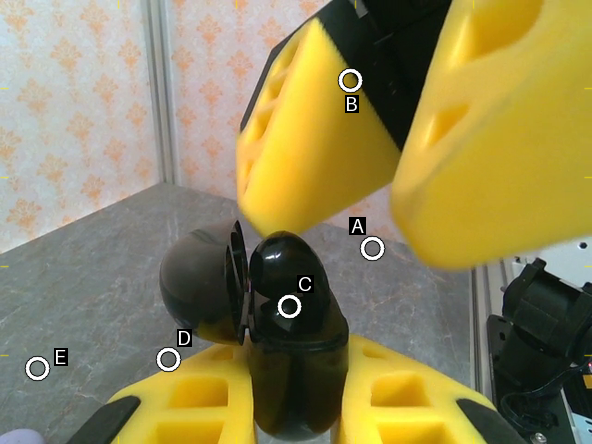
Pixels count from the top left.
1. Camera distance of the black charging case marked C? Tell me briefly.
Maybe 6.8 cm.
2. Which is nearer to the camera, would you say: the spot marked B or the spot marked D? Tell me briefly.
the spot marked B
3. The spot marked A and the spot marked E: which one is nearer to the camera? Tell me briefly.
That would be the spot marked E.
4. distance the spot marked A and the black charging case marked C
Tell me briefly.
I get 62.4 cm.
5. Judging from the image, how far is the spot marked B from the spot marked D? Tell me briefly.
About 40.3 cm, straight-line.
